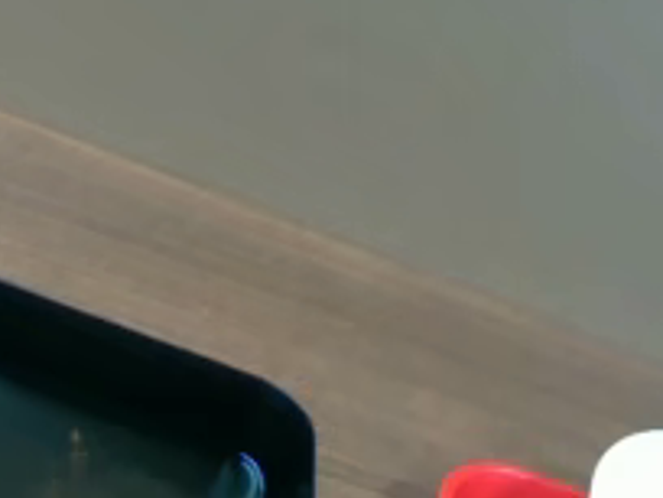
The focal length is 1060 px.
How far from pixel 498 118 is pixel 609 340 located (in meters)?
0.161

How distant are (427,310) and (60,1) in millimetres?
266

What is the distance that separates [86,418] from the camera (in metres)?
0.379

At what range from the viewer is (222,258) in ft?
1.805

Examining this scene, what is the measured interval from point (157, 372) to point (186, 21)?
10.53 inches

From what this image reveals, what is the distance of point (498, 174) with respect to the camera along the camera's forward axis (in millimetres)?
626

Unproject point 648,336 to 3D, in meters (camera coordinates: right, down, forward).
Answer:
(0.193, 0.055, 0.676)

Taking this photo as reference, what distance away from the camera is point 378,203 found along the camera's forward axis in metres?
0.633

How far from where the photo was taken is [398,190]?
629 mm

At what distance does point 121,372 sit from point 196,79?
0.859 ft

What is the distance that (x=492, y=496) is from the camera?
0.447m

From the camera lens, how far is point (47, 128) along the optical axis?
597mm

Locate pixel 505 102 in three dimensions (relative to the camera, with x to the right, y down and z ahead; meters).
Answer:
(0.095, -0.081, 0.607)

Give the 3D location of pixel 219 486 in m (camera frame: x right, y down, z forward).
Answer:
(-0.042, 0.087, 0.381)

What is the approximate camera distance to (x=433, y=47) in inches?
23.29

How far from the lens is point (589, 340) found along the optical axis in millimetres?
656

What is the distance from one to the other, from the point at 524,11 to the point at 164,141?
212mm
